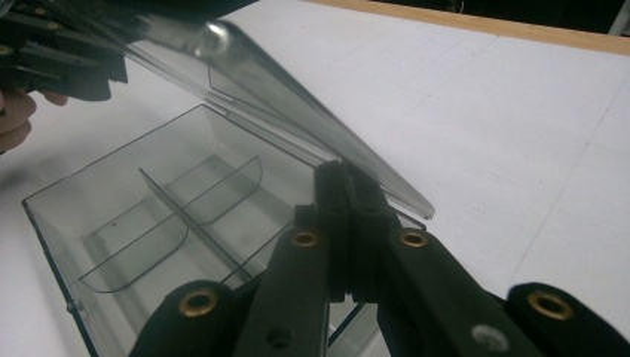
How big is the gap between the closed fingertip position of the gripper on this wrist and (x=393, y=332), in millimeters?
50

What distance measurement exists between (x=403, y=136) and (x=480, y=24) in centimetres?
27.8

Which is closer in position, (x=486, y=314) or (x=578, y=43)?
(x=486, y=314)

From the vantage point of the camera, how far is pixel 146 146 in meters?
0.22

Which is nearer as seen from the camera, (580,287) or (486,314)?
(486,314)

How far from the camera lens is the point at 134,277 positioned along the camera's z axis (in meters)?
0.19

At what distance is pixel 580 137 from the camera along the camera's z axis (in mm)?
227

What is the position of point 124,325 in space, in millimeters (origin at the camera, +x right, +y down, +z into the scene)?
(-99, 76, 167)

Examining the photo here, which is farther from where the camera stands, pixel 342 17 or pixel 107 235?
pixel 342 17

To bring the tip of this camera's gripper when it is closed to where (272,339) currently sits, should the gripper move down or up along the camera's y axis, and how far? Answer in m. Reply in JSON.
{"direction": "down", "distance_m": 0.017}

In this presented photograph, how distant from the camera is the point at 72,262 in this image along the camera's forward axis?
0.20m

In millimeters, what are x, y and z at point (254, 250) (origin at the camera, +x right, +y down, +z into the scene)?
(-35, 42, 191)

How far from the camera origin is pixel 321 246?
0.07m

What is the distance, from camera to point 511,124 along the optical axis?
0.24 meters

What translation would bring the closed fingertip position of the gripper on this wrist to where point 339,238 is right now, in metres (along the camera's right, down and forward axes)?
(-0.003, 0.007, -0.031)

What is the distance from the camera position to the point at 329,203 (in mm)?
86

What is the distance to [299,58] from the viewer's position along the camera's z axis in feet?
1.23

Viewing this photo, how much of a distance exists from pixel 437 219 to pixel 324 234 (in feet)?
0.44

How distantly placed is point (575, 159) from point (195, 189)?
262 millimetres

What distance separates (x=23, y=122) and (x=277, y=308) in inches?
10.84

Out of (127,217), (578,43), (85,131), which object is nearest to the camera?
(127,217)

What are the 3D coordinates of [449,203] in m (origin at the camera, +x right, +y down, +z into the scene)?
(0.084, 0.015, 0.199)

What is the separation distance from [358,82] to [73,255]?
0.27m

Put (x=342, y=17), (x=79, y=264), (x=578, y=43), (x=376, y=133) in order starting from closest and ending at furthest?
(x=79, y=264), (x=376, y=133), (x=578, y=43), (x=342, y=17)

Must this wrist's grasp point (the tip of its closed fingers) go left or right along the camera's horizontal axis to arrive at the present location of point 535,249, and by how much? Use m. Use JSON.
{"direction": "right", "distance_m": 0.109}

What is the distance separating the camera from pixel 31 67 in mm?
178

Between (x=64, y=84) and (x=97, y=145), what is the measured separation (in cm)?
12.6
